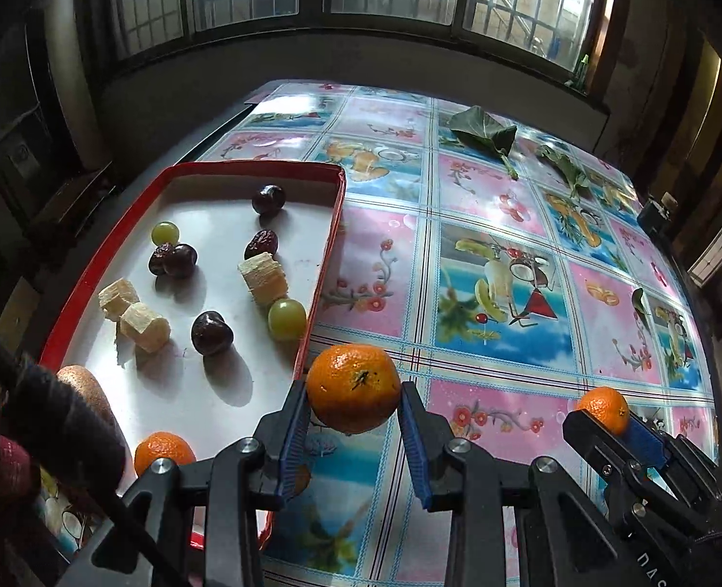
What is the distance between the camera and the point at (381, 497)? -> around 13.4 centimeters
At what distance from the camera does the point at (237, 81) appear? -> around 102.8 centimeters
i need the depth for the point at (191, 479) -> around 6.3 centimeters
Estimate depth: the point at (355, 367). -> around 10.6 centimeters
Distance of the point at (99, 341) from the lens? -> around 16.6 centimeters
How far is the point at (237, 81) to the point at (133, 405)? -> around 143.6 centimeters
